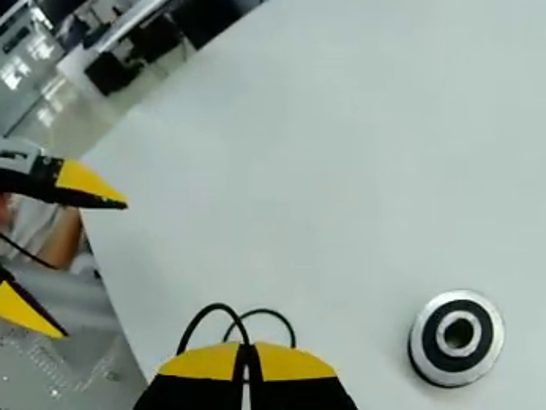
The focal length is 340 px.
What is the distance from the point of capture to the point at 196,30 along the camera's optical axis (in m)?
2.342

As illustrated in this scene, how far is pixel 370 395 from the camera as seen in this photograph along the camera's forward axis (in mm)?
132

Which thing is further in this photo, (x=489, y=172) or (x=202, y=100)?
(x=202, y=100)

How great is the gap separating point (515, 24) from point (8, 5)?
530.2 centimetres

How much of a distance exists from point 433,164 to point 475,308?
10.2cm

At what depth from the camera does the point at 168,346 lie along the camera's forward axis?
0.630 ft

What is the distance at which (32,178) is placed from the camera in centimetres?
16.9

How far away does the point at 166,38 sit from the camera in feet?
9.593

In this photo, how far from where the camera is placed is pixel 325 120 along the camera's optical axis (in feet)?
0.854

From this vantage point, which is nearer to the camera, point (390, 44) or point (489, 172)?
point (489, 172)

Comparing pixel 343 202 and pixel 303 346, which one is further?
pixel 343 202

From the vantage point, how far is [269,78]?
1.130ft

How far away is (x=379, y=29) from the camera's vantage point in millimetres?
315

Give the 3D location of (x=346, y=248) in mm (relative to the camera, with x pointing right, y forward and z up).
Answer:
(42, 186, -25)

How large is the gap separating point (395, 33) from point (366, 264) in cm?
25.2

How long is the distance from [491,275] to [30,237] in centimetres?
75.4

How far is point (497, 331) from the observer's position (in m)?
0.106

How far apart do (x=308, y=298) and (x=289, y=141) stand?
0.440 ft

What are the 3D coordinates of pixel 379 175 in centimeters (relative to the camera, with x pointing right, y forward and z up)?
(6.8, 20.5, 1.8)

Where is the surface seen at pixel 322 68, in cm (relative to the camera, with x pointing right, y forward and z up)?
(5.1, 30.9, 13.4)

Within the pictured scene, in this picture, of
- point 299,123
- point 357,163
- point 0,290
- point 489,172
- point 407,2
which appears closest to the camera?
point 0,290

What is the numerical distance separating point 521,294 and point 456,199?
0.067m

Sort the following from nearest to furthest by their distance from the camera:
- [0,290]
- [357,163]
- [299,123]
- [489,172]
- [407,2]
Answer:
[0,290] < [489,172] < [357,163] < [299,123] < [407,2]
